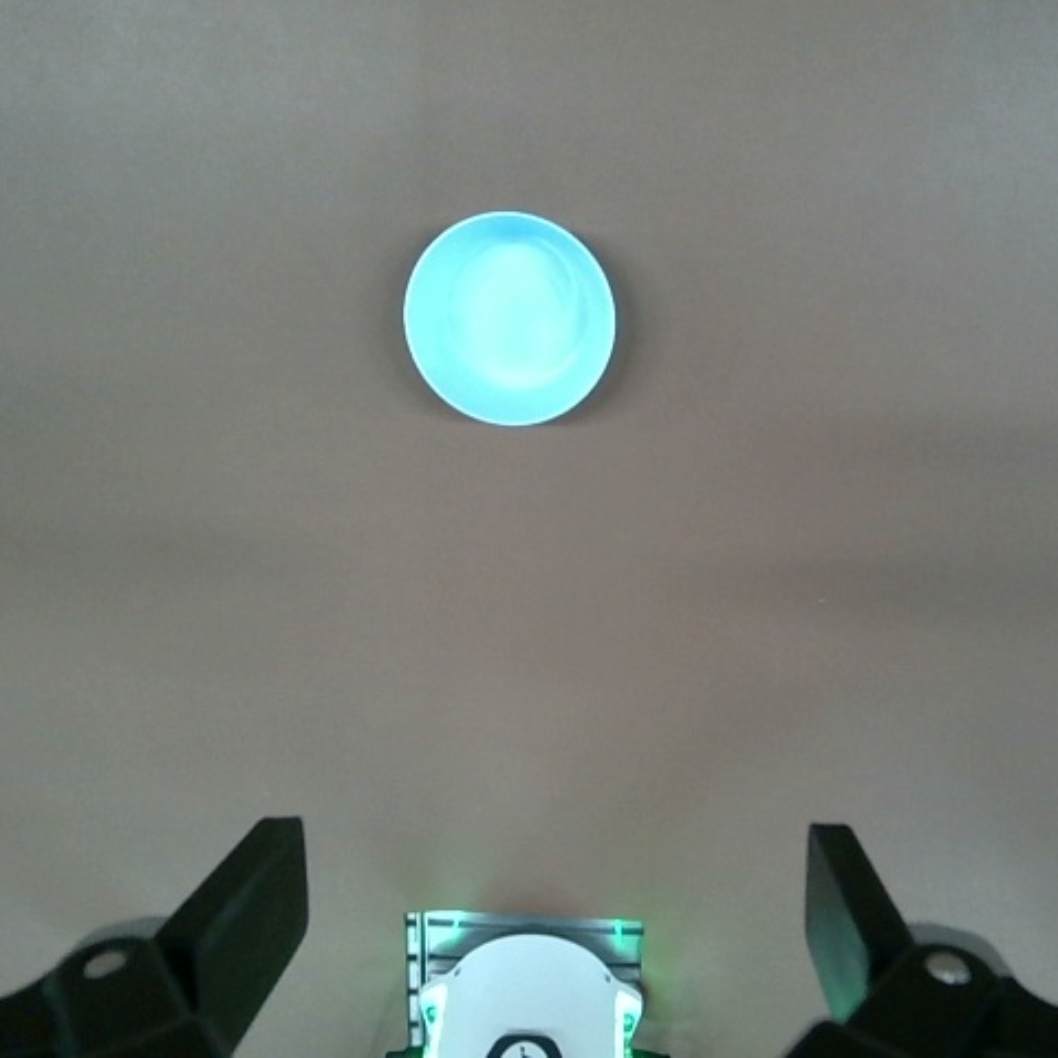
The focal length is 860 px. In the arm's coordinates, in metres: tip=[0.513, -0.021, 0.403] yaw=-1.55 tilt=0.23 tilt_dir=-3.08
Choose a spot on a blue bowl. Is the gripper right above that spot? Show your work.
Blue bowl: pixel (510, 307)
Going straight down, the gripper lands at: (590, 410)
Error right in the picture ≈ -0.048 m
Error up in the picture ≈ 0.065 m
Picture right, in the arm's axes = (cos(yaw), sin(yaw)) = (cos(-1.55), sin(-1.55)) = (0.021, -1.000)
Picture up, in the arm's axes = (-sin(yaw), cos(yaw)) = (1.000, 0.021)
Move = error right × picture right + error up × picture up = -0.048 × (0.021, -1.000) + 0.065 × (1.000, 0.021) = (0.064, 0.049) m
Target = tip + move = (0.513, -0.021) + (0.064, 0.049) = (0.577, 0.028) m
Length of the move = √(0.064² + 0.049²) = 0.081 m
Lined up (within 0.02 m)? 0.081 ≥ 0.02, so no
